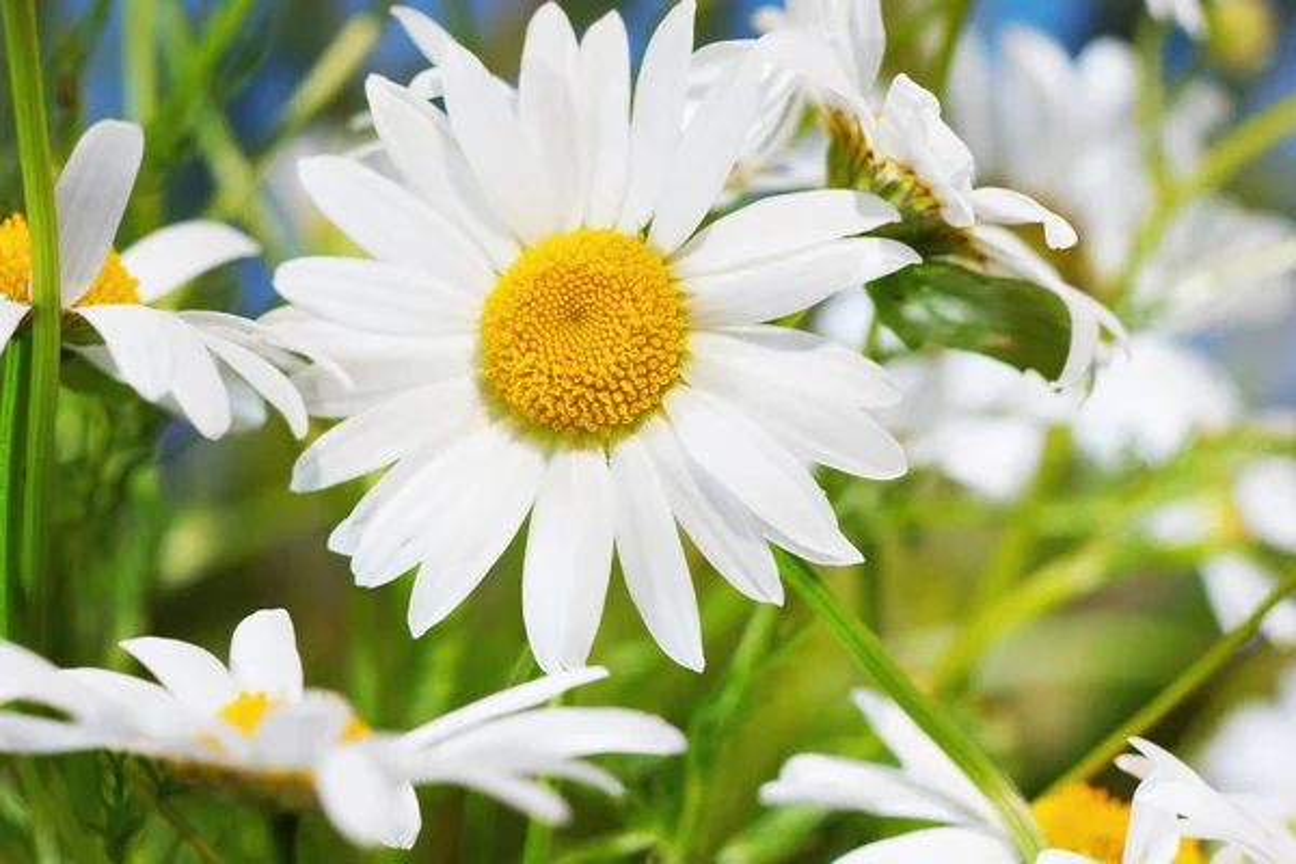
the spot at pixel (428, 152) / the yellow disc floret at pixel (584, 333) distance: 2 cm
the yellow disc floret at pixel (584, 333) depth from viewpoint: 18 cm
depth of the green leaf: 19 cm
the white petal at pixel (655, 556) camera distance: 18 cm
